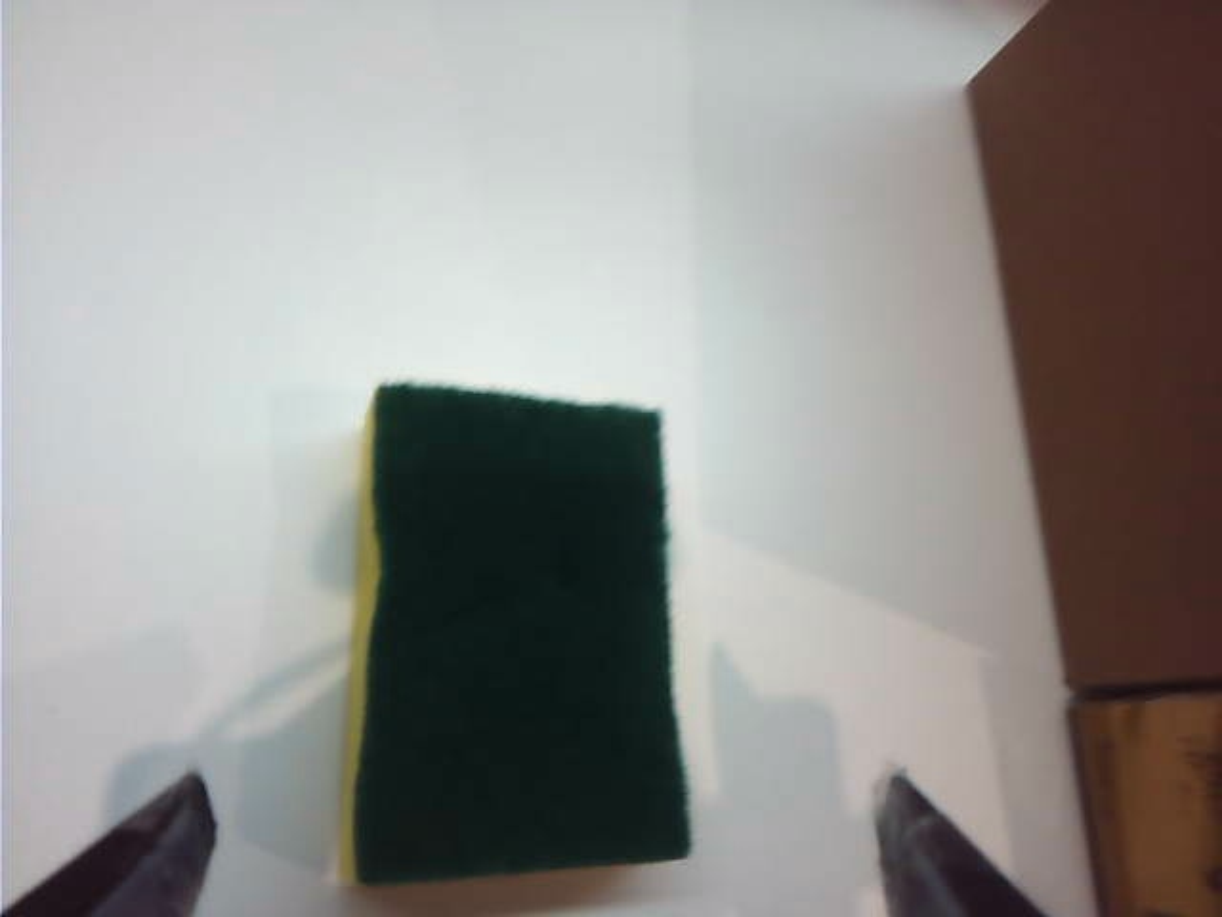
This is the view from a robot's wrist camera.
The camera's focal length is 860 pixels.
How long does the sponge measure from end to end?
Best guess, 10.1 centimetres.
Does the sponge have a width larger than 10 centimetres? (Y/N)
N
